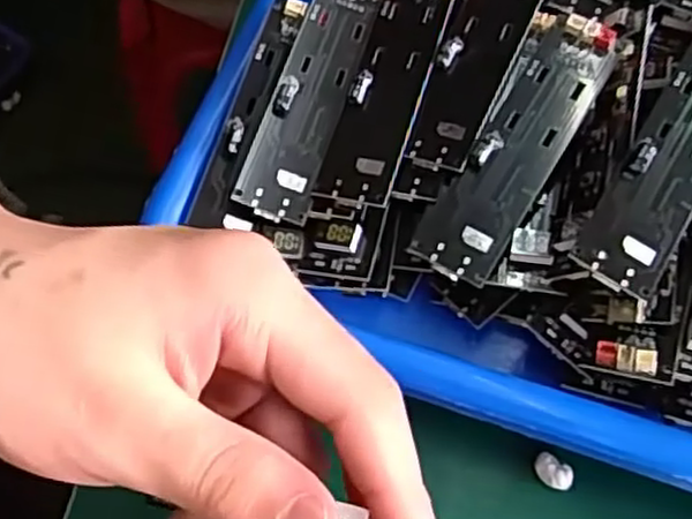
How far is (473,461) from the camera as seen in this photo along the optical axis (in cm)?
24.6

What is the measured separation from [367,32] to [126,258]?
0.13 m

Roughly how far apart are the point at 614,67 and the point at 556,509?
0.13 m

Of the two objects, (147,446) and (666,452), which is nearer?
(147,446)

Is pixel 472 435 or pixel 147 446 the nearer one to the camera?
pixel 147 446

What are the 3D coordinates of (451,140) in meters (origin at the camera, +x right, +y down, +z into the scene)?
(0.032, -0.036, 0.249)

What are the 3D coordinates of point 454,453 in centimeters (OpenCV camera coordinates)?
(3.3, 5.8, 24.6)

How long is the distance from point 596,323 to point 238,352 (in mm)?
104

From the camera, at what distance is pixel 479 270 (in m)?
0.24

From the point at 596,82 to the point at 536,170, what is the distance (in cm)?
3.5

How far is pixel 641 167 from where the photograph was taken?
0.749 feet

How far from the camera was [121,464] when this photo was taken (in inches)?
6.78

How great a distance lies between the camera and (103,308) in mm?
176

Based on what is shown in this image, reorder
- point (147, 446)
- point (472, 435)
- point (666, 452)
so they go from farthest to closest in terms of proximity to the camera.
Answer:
point (472, 435)
point (666, 452)
point (147, 446)

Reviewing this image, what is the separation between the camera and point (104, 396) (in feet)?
0.56

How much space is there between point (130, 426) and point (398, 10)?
0.541 ft

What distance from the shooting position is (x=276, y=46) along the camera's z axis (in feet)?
0.89

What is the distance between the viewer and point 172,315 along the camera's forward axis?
178 millimetres

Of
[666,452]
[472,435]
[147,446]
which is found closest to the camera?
[147,446]

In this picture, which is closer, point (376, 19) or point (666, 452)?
point (666, 452)

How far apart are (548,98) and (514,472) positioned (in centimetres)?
11.3

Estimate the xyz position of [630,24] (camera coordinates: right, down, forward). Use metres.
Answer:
(0.091, -0.075, 0.265)

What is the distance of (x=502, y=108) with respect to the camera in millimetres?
253
